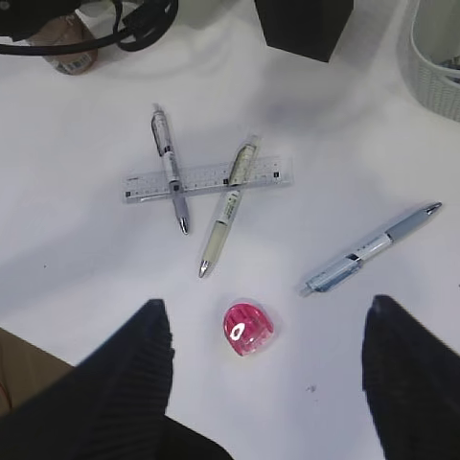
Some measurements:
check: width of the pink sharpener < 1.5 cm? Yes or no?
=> no
